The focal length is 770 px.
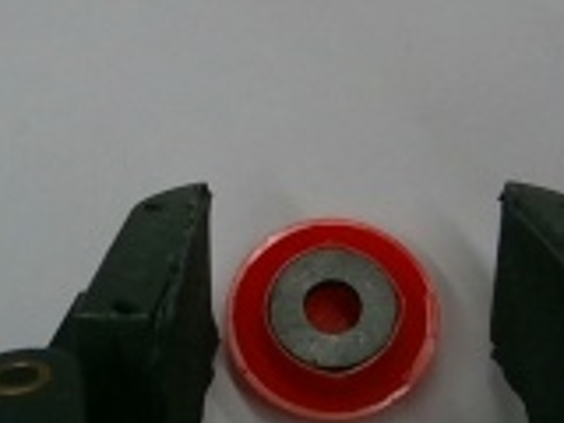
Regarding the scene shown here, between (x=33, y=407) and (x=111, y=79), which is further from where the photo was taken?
(x=111, y=79)

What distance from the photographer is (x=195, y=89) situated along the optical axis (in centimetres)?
13.2

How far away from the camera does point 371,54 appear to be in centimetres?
13.3

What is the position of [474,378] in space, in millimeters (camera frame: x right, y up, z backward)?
(26, -23, -105)

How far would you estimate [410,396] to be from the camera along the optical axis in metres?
0.105

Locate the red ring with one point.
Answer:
(333, 315)

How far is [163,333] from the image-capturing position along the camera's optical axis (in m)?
0.069

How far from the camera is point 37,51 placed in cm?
13.9

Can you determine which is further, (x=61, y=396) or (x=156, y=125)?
(x=156, y=125)

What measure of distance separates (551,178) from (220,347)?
0.187 ft

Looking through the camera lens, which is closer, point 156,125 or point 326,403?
point 326,403

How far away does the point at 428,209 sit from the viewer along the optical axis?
11.8 cm

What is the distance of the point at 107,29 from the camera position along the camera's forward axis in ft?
0.459

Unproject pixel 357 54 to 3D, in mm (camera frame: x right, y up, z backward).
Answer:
(13, 27, -133)

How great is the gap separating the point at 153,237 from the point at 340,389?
0.036 meters

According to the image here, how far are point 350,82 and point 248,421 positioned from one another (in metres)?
0.059

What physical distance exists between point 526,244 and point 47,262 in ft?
0.234

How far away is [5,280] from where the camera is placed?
0.117 m
